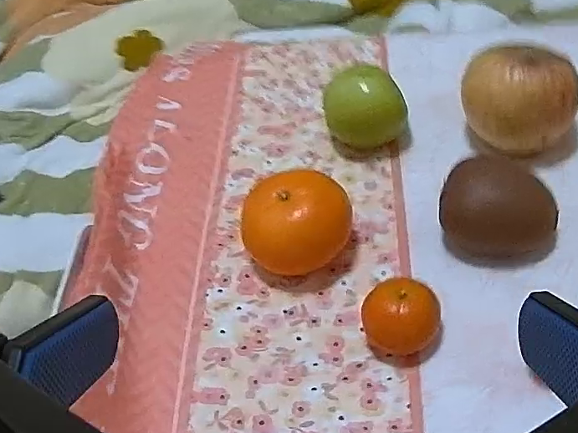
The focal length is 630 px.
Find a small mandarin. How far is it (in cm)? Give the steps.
Location: (401, 317)
Edges: (361, 316), (440, 316)
Size in pixels = 440 - 361 = 79 px
Real size ~ 3.6 cm
Distance from the camera = focal length * real size / size in pixels = 630 * 3.6 / 79 = 28.7 cm
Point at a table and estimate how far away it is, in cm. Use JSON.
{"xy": [488, 379], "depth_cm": 27.3}
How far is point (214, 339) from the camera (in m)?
0.31
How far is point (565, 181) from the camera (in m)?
0.35
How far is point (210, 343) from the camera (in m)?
0.31
